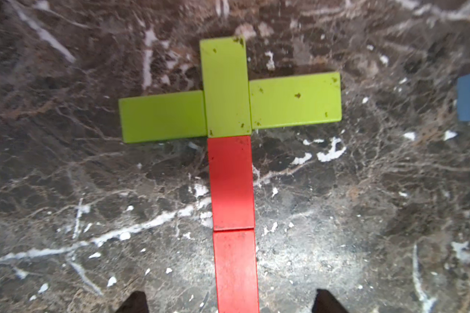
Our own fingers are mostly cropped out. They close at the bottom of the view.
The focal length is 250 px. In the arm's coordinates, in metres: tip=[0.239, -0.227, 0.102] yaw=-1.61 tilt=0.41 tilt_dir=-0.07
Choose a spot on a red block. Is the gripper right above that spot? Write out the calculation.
Red block: at (233, 244)
Where the gripper would land: (227, 234)
Offset right in the image ≈ 0.004 m
Offset up in the image ≈ -0.007 m
Image right, in the arm's axes = (cos(yaw), sin(yaw)) = (cos(-1.61), sin(-1.61)) = (-0.039, -0.999)
Image up, in the arm's axes = (-sin(yaw), cos(yaw)) = (0.999, -0.039)
Move = offset right × image right + offset up × image up = 0.004 × (-0.039, -0.999) + (-0.007) × (0.999, -0.039) = (-0.007, -0.004) m
Goal = tip + move = (0.239, -0.227) + (-0.007, -0.004) = (0.232, -0.231) m
Length of the move = √((-0.007)² + (-0.004)²) = 0.008 m
Lined up (within 0.02 m)? 0.008 < 0.02, so yes
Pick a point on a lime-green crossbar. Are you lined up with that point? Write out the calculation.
Lime-green crossbar: at (292, 101)
Where the gripper would land: (227, 234)
Offset right in the image ≈ 0.044 m
Offset up in the image ≈ 0.085 m
Image right, in the arm's axes = (cos(yaw), sin(yaw)) = (cos(-1.61), sin(-1.61)) = (-0.039, -0.999)
Image up, in the arm's axes = (-sin(yaw), cos(yaw)) = (0.999, -0.039)
Move = offset right × image right + offset up × image up = 0.044 × (-0.039, -0.999) + 0.085 × (0.999, -0.039) = (0.083, -0.047) m
Goal = tip + move = (0.239, -0.227) + (0.083, -0.047) = (0.322, -0.274) m
Length of the move = √(0.083² + (-0.047)²) = 0.095 m
Lined up (within 0.02 m)? 0.095 ≥ 0.02, so no
